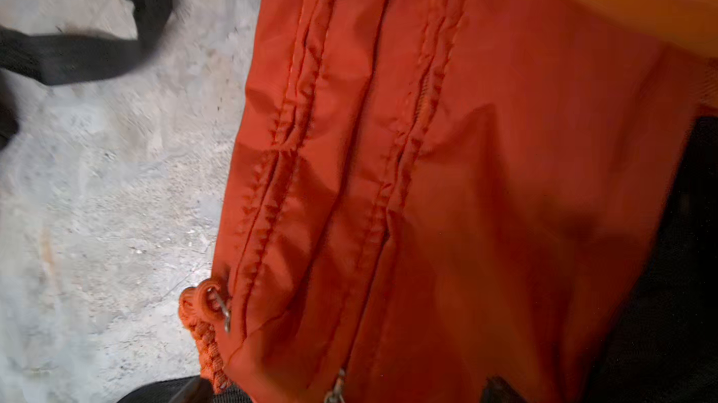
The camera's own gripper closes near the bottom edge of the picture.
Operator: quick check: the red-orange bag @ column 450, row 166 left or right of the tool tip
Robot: I'm going with right.
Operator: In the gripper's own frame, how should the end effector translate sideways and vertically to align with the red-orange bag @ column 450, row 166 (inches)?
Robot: Move the gripper 1.7 inches right and 1.5 inches up.
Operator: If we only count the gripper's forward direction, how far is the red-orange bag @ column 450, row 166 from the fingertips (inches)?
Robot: Around 2.6 inches to go.
